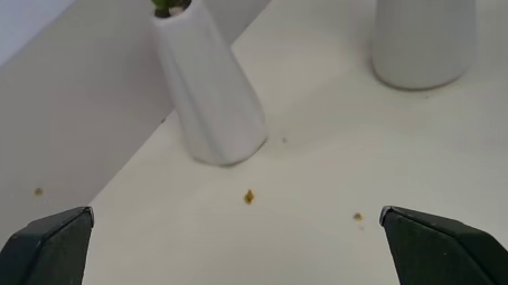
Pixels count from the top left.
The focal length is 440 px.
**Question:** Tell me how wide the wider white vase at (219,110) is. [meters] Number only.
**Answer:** 0.060

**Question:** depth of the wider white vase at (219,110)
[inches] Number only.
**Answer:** 14.2

